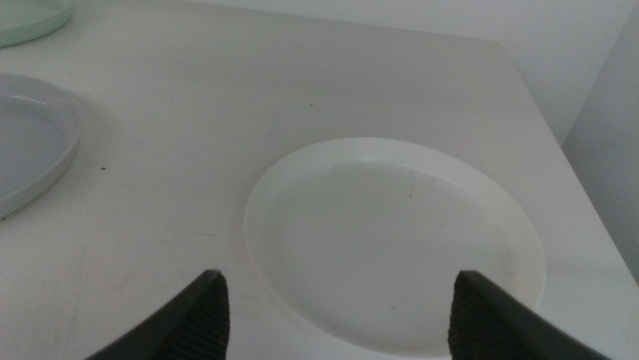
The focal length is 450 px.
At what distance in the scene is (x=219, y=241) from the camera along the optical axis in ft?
0.952

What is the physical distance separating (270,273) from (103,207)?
126 mm

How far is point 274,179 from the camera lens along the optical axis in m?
0.325

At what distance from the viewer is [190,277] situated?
266 millimetres

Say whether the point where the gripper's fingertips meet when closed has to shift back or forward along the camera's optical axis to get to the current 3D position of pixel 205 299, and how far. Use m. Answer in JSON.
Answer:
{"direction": "back", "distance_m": 0.023}

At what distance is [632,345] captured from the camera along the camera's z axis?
25.9 cm

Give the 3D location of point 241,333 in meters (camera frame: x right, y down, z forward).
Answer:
(-0.042, 0.082, 0.242)

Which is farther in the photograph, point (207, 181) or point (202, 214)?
point (207, 181)

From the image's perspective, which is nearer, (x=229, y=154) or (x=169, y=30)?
(x=229, y=154)

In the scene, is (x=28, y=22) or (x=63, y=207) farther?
(x=28, y=22)

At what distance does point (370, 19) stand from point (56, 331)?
514 millimetres

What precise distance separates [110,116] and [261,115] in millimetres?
127

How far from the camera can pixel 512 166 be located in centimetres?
38.7

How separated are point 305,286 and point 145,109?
0.759 ft

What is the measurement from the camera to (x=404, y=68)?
517mm

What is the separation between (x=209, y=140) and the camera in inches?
14.66

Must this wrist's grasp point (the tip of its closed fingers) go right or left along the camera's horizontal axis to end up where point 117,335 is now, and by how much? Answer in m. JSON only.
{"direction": "left", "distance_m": 0.111}

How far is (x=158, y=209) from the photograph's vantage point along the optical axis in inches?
12.07

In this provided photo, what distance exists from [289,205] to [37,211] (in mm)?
163

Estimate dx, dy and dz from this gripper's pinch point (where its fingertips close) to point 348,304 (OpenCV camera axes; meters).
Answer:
(0.010, 0.040, 0.142)

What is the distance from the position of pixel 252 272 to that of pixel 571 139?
58.8 centimetres

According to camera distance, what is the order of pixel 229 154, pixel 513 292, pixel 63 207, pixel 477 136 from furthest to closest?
pixel 477 136 > pixel 229 154 > pixel 63 207 > pixel 513 292

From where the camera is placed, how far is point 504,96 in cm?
49.0

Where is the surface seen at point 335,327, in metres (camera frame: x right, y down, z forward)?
(0.009, 0.081, 0.247)

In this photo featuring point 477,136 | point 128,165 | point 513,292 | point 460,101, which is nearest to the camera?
point 513,292

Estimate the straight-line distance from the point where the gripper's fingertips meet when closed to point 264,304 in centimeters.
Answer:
14.9

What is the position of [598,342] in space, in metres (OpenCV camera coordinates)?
(0.159, 0.093, 0.259)
